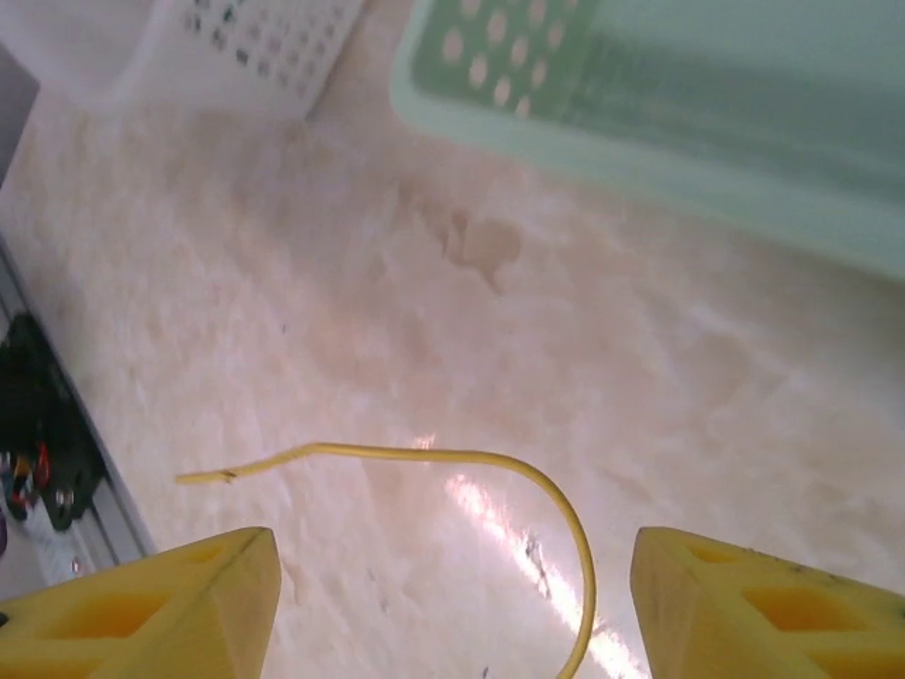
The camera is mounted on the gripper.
On which side should I place a label so it stays clear of the white basket at pixel 256,57, left or right?

right

Sweeping your eyes across from the right edge, would the pale green basket at pixel 750,113 be seen before or after the midpoint?

before

